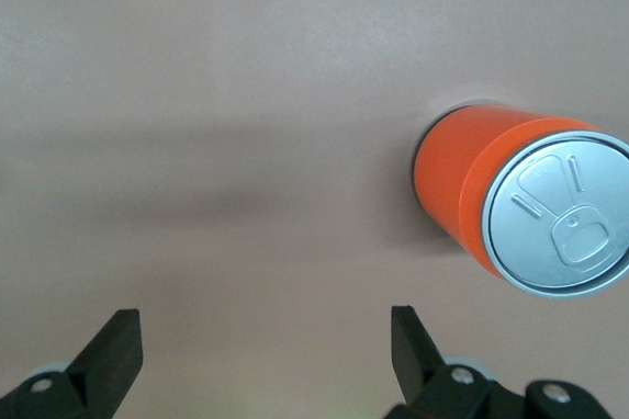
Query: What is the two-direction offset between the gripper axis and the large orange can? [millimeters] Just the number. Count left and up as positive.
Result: [-237, 2]
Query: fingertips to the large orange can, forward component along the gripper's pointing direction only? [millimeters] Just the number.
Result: 225
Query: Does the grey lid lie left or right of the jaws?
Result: right
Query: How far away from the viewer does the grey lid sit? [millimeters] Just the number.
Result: 391
